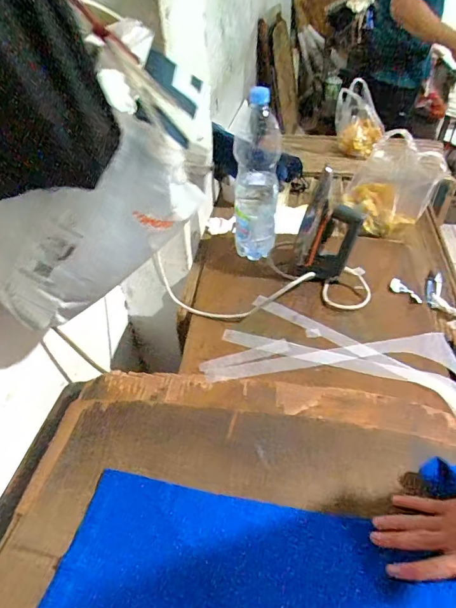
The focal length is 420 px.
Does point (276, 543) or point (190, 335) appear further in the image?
point (190, 335)

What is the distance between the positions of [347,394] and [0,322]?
53.2 centimetres

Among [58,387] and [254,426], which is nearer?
[254,426]

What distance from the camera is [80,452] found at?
609 millimetres

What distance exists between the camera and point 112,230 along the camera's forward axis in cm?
44.7

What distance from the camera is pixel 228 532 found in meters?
0.541

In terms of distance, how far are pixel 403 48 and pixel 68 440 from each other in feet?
6.379

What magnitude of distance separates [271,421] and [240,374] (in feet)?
0.326

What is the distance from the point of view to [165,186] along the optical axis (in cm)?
40.8

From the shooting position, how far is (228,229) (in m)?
1.004

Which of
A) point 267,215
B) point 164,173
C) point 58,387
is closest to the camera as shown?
point 164,173

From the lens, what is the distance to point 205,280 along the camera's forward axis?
2.933 feet

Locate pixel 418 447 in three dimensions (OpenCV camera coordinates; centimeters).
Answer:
(27.6, 20.8, 60.1)

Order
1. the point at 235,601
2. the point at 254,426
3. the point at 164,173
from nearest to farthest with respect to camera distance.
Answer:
the point at 164,173
the point at 235,601
the point at 254,426

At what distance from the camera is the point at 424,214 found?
3.093ft

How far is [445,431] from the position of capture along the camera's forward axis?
0.622 m

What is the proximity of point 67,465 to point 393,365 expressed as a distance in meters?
0.542

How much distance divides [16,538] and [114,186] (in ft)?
1.521

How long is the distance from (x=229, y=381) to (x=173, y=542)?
247 millimetres

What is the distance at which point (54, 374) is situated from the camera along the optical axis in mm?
740

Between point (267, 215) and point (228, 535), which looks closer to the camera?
point (228, 535)

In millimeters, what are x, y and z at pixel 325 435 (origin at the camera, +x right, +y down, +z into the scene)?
(144, 194, 616)

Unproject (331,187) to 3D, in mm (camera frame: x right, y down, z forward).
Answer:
(304, -343, 1224)
